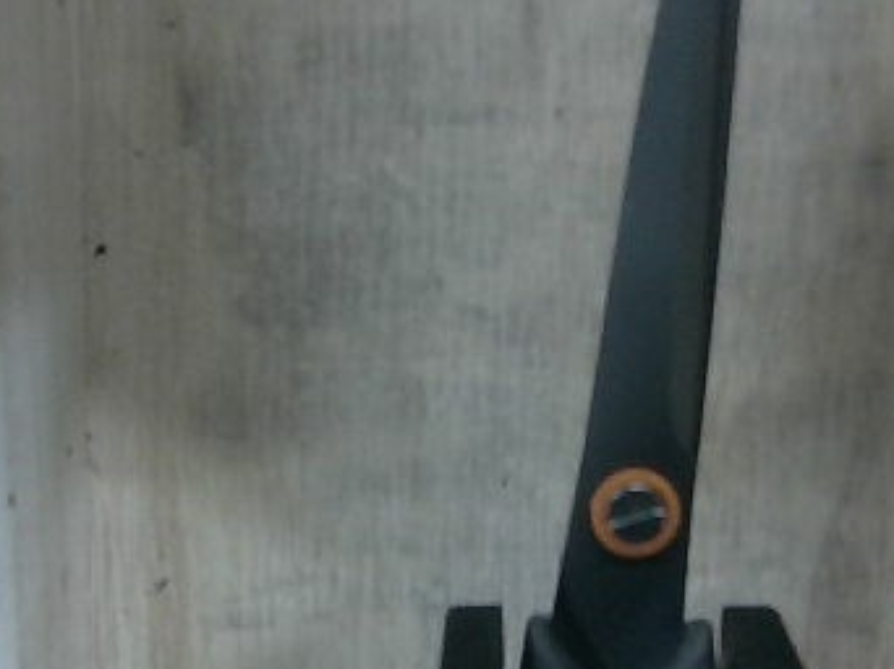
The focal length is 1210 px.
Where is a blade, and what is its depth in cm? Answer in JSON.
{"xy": [623, 581], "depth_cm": 13.9}
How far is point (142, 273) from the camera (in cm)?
17.6
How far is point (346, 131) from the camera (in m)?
0.17
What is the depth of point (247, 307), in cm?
17.5
